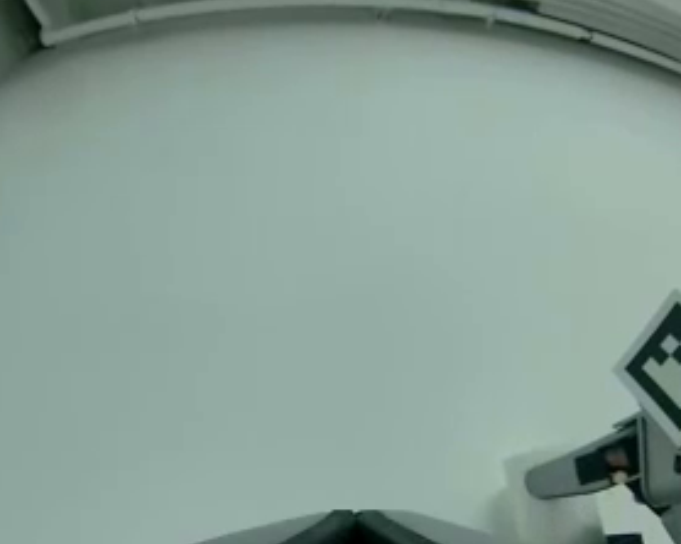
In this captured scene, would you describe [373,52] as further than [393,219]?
Yes

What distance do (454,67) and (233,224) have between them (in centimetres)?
78.9

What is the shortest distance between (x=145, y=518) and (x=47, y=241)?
0.444 m

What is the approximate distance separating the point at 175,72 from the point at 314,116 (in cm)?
45.4

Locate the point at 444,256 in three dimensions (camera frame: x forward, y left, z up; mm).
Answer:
(494, -141, 23)

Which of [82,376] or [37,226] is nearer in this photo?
[82,376]

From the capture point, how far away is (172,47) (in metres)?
0.998

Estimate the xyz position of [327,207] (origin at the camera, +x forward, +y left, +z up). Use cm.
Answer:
(54.3, 2.0, 9.6)

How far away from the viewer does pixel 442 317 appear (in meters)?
0.429

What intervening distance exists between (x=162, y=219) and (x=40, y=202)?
268 millimetres

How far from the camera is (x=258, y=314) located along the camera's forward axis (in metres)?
0.418

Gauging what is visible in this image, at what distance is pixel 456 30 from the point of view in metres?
1.160

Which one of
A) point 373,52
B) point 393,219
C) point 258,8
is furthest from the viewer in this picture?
point 258,8

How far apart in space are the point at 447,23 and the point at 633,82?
28.27 inches

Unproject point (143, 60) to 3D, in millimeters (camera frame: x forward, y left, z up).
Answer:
(945, 558, 628)

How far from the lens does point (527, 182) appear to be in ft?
2.039

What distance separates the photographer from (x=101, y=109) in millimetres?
754

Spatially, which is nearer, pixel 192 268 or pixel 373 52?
pixel 192 268

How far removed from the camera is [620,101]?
958 mm

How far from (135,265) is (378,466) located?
39.2 cm

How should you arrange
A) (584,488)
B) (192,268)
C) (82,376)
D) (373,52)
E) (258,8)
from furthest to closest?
(258,8) → (373,52) → (192,268) → (82,376) → (584,488)

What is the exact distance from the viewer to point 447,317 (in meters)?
0.430

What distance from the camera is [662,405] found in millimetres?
160
